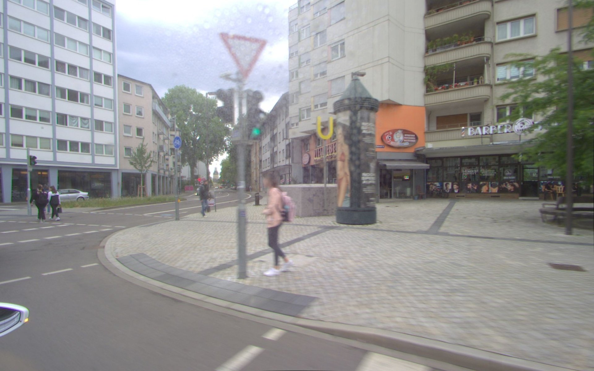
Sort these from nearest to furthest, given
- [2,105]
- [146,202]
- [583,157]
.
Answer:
1. [583,157]
2. [146,202]
3. [2,105]

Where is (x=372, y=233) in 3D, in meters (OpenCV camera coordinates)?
(2.32, 1.26, 9.44)

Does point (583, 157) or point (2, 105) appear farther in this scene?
point (2, 105)

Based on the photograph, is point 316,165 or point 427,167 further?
point 316,165

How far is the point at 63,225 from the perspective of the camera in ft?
42.5

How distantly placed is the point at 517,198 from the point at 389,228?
15.9 meters

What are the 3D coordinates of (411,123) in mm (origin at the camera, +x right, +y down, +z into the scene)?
(8481, -4805, 22513)

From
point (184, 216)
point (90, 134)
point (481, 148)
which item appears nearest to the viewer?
point (184, 216)

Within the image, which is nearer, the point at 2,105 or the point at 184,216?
the point at 184,216

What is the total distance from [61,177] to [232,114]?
42347 mm

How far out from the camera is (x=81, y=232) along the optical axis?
35.8 feet

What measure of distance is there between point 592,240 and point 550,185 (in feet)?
46.7

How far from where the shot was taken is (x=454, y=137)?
2169 cm

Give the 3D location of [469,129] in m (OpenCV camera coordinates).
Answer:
(11.69, -4.03, 20.67)

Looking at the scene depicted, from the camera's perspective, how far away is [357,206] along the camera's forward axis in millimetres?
10831

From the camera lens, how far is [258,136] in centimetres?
511

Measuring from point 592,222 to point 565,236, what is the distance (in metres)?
3.74

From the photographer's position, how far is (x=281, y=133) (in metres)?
45.5

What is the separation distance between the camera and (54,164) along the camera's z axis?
33.3m

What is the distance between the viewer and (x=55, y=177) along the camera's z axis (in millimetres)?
33843

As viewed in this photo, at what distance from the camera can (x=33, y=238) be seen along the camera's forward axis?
30.9 feet

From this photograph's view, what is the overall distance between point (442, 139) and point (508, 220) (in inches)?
467

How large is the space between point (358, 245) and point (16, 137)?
3843cm
